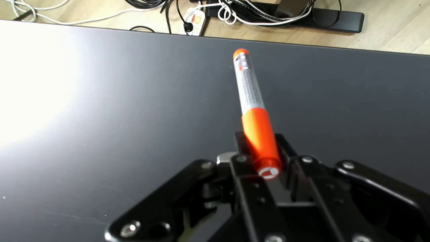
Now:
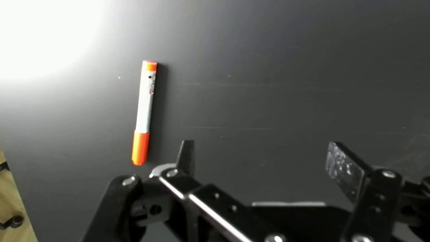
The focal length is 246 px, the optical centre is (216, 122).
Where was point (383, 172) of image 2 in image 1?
on the gripper
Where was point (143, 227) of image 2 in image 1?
on the gripper
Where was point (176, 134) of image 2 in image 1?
out of view
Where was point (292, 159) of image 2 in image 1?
out of view
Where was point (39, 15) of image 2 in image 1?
out of view
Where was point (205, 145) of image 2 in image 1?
out of view
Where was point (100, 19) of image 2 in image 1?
out of view
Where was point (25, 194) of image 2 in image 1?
out of view
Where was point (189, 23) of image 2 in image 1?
[72, 161]
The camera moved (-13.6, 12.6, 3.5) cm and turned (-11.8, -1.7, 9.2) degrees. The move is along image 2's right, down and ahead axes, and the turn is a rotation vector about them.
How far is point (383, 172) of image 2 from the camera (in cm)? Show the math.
Same point in image 1: it moves with the camera, so can't triangulate
Depth by eye: about 11.8 cm
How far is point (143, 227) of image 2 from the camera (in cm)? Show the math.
Same point in image 1: it moves with the camera, so can't triangulate
Depth by eye: about 11.3 cm
